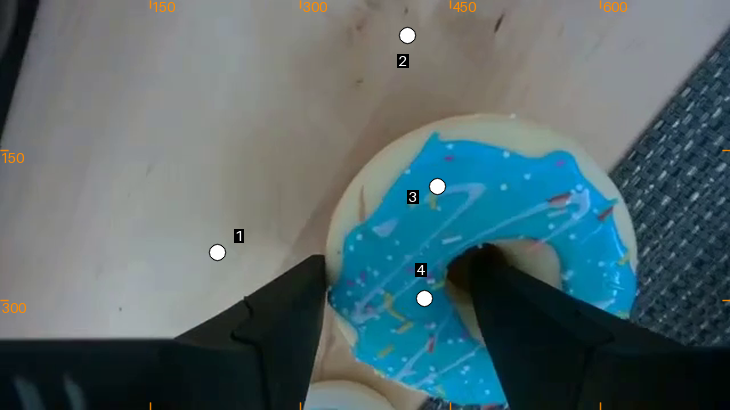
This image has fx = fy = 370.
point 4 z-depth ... 92 millimeters
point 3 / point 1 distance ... 78 millimeters
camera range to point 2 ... 100 millimeters
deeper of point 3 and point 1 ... point 1
